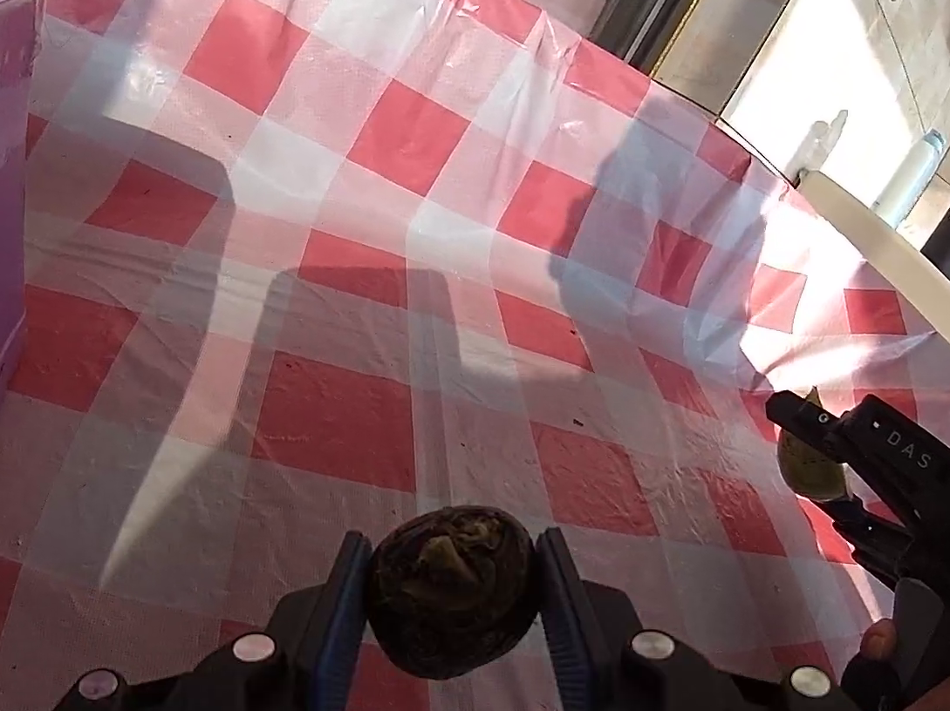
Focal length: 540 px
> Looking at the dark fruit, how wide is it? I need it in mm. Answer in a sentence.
I'd put it at 38mm.
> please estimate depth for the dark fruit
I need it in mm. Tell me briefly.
99mm or so.
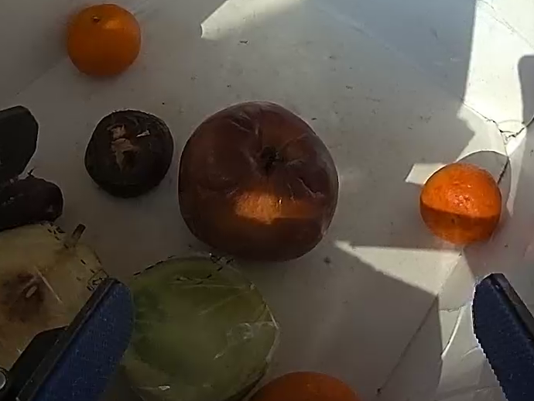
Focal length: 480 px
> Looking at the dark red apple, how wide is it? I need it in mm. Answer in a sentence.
I'd put it at 61mm.
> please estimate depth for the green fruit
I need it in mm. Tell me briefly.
145mm or so.
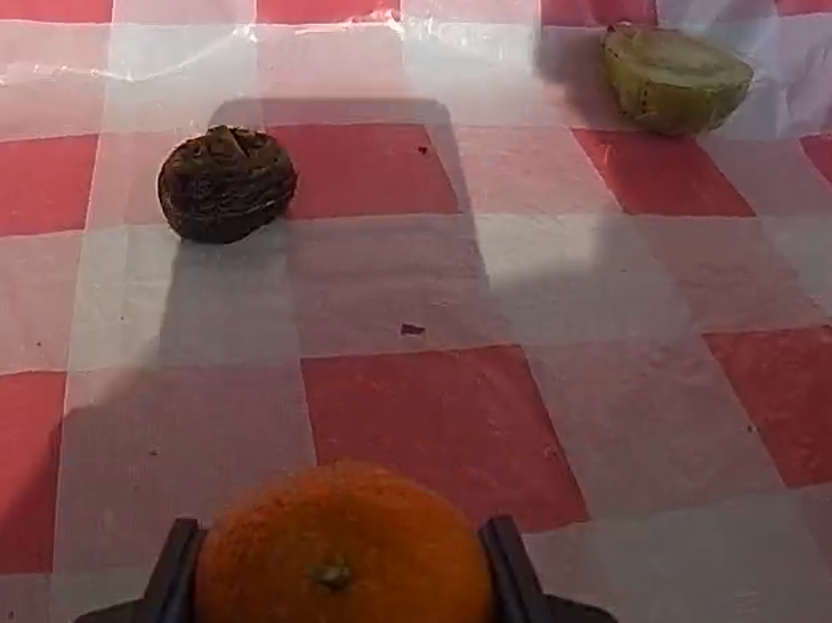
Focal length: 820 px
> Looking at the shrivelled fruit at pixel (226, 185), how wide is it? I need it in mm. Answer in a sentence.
I'd put it at 40mm.
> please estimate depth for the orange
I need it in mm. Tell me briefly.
90mm or so.
